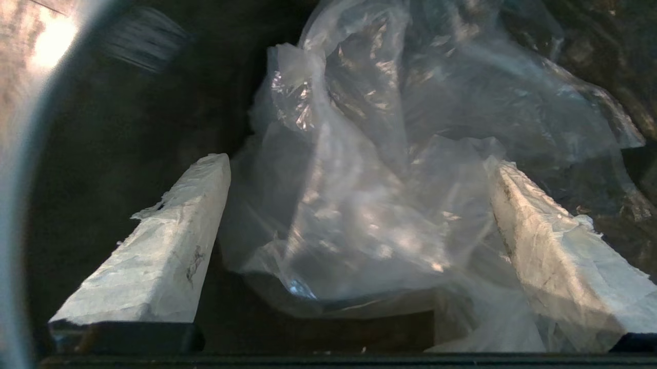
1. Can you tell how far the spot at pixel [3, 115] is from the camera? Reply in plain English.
The spot at pixel [3, 115] lies at roughly 37.8 centimeters from the camera.
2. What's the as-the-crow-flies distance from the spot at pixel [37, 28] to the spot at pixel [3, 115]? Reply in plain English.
Between the spot at pixel [37, 28] and the spot at pixel [3, 115], the distance is 10.8 centimeters.
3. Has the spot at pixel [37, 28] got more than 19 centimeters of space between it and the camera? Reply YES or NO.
YES
